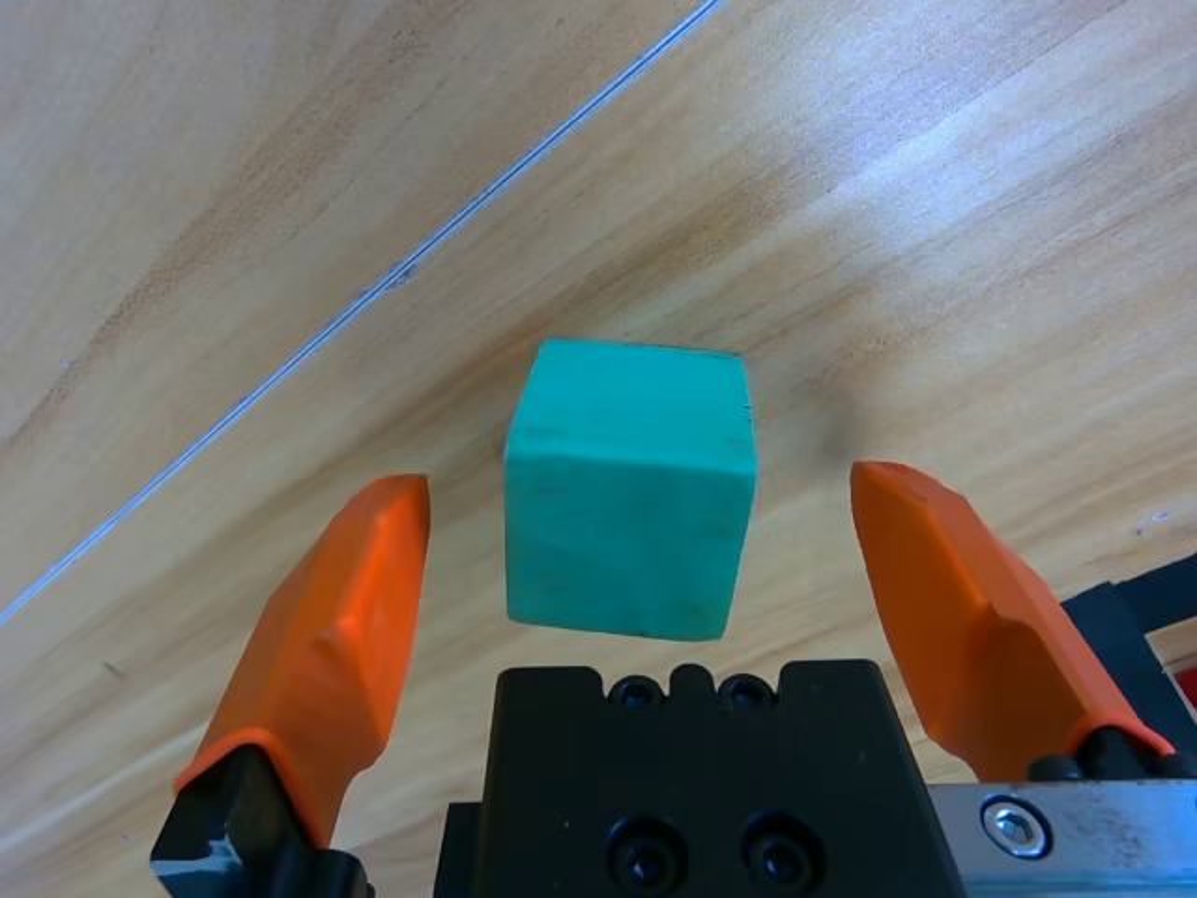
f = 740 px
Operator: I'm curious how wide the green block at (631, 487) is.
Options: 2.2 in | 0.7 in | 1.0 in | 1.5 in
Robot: 1.5 in
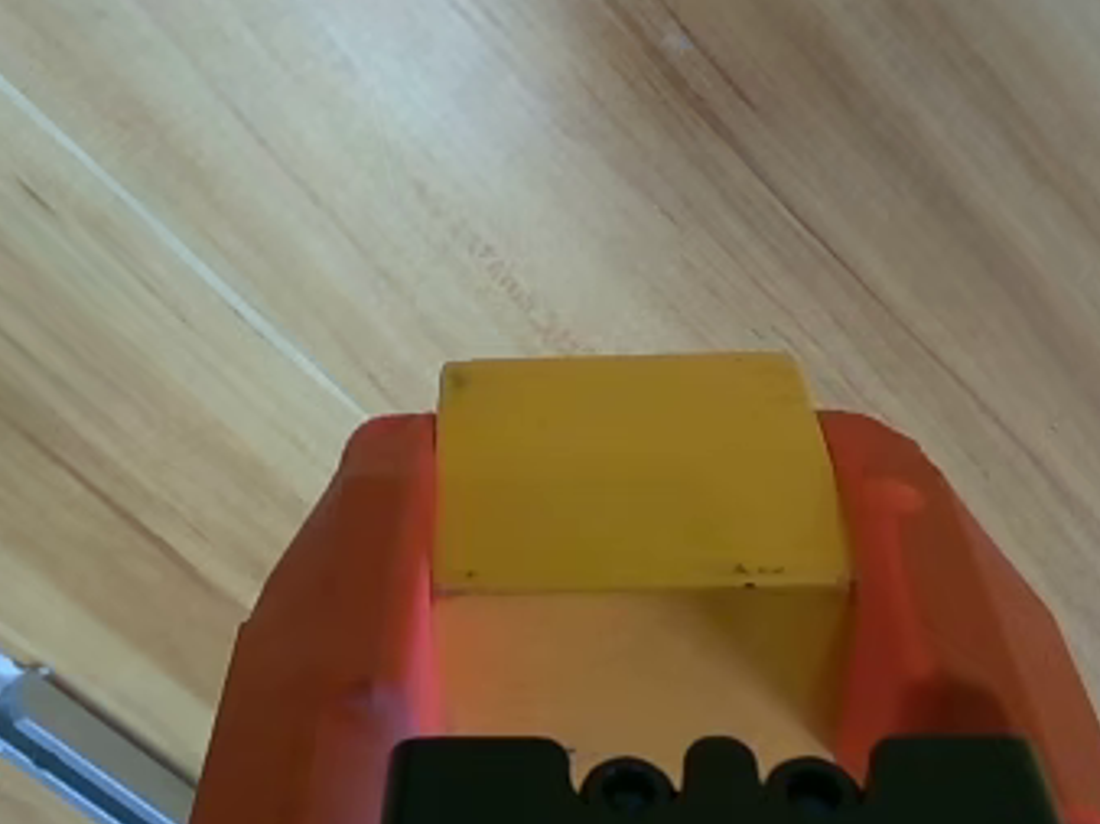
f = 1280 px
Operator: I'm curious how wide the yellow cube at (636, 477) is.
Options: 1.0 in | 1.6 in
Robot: 1.6 in
